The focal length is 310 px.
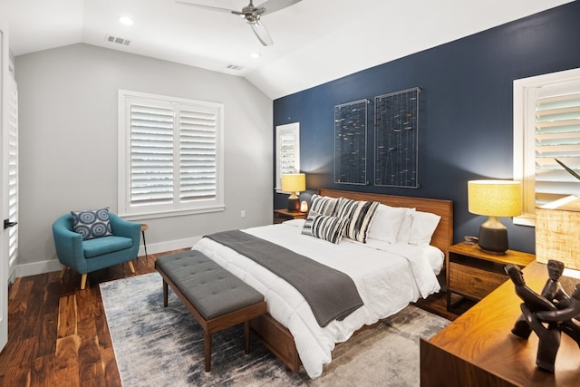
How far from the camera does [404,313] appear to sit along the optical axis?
2.96 m

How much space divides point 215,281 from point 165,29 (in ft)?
10.3

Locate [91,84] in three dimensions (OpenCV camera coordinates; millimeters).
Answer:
(-2759, -1508, 4246)

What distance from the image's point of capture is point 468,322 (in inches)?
48.4

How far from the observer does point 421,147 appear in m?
3.59

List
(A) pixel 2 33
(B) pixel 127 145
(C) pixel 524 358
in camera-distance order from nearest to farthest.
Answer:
(C) pixel 524 358 → (A) pixel 2 33 → (B) pixel 127 145

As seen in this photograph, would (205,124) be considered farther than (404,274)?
Yes

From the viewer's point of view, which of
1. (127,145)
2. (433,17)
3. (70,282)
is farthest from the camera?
(127,145)

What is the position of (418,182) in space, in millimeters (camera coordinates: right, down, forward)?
(1527, -129, 3645)

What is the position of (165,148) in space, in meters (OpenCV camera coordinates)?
(-1.96, -0.71, 4.82)

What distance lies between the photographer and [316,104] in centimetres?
504

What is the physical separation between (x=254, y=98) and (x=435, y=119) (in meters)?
3.46

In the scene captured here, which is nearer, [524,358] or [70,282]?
[524,358]

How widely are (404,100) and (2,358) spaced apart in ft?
14.6

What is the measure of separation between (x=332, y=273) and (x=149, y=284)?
96.2 inches

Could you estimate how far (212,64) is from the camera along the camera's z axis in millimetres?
4977

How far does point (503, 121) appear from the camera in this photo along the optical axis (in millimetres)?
2896

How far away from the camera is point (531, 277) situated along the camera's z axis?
5.69ft

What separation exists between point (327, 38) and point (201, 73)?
91.1 inches

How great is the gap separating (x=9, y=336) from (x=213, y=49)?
12.8ft

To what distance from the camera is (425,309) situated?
3.03 metres

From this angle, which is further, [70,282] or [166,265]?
[70,282]

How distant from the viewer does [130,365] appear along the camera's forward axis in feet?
7.18
